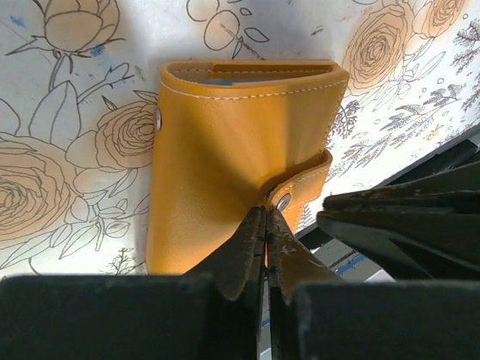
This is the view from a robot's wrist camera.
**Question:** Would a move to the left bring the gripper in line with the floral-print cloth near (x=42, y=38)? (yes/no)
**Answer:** Yes

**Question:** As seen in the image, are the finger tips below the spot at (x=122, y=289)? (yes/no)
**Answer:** No

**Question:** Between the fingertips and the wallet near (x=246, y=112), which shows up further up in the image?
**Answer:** The wallet near (x=246, y=112)

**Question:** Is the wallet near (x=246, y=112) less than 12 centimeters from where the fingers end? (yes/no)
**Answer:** Yes

